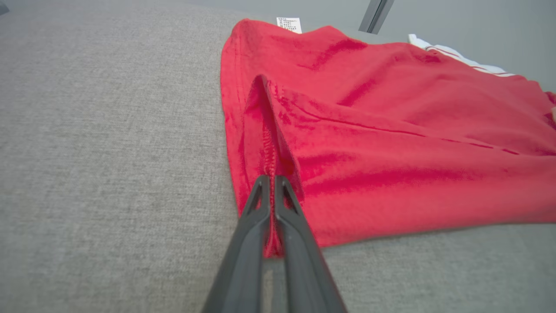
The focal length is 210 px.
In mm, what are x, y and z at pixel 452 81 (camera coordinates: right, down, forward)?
(178, -86, 212)

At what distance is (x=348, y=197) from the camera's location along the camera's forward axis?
0.405 ft

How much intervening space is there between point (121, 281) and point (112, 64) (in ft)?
0.54

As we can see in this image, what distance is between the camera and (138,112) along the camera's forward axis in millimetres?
135

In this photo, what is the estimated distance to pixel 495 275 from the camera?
0.376ft

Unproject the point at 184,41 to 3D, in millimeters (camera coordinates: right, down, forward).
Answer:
(-89, -118, 199)

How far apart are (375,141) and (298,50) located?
11.9 centimetres

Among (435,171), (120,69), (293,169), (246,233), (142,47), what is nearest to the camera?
(246,233)

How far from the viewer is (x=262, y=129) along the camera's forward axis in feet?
0.43

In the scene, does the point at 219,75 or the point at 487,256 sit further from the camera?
the point at 219,75

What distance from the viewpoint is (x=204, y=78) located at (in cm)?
16.6

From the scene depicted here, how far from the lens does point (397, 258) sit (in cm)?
11.0

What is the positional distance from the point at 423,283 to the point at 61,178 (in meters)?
0.19

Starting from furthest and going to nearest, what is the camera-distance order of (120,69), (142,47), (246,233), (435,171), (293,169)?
(142,47), (120,69), (435,171), (293,169), (246,233)

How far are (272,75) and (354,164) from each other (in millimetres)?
100

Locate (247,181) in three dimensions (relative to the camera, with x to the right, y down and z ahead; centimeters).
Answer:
(-1.7, 0.9, 11.5)

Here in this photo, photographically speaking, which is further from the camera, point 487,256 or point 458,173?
point 458,173

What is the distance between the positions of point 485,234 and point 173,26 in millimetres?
320

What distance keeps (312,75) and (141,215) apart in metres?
0.17

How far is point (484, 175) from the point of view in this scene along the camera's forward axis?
0.15 m

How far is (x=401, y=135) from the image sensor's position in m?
0.15

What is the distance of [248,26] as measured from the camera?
20.5 centimetres

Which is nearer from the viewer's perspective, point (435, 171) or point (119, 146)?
point (119, 146)
